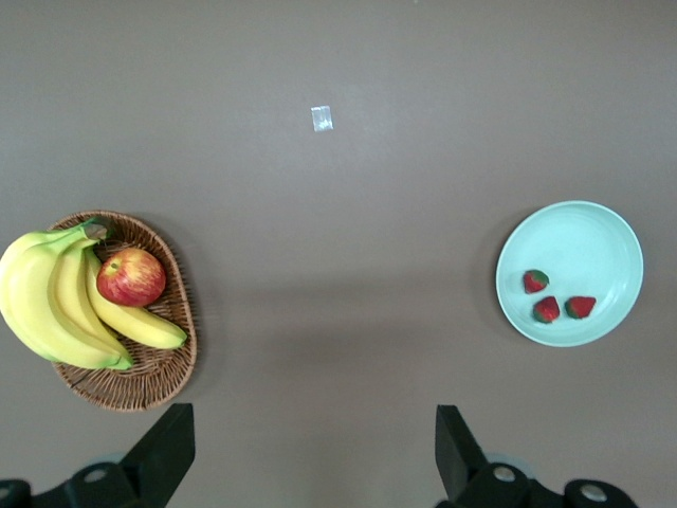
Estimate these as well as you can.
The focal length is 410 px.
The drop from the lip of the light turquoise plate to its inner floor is 2 centimetres.
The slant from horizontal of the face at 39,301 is 51 degrees.
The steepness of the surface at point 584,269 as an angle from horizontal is 1 degree.
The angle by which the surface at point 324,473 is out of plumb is 90 degrees.
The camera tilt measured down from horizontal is 81 degrees.
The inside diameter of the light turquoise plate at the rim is 19 centimetres.
